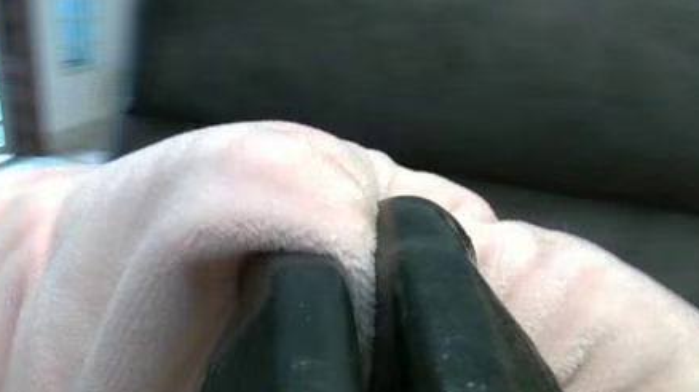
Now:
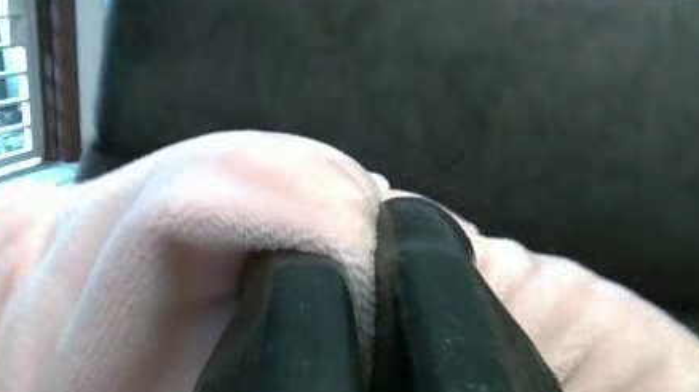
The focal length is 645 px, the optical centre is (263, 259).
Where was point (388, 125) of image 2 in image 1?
[388, 73]
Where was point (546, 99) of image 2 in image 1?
[510, 44]
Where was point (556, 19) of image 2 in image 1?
out of view
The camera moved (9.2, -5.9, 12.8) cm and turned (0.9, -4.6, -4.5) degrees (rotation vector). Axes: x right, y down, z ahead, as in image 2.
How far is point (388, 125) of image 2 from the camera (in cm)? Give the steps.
In image 1: (388, 73)
Lens distortion: small
With the camera's turn undone = (388, 73) rotated by (-0.9, 4.6, 4.5) degrees = (456, 93)
Parallax in x = 456 - 388 = 68 px
Pixels from centre = 456 - 263 = 193 px
Depth = (focal length × move right - pixels from centre × move ahead) / parallax = (645 × 9.2 - 193 × 12.8) / 68 = (5934 - 2470.4) / 68 = 3463.6 / 68 = 50.9 cm
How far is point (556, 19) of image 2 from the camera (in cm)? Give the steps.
In image 1: out of view, so can't triangulate
Depth ≈ 46.1 cm
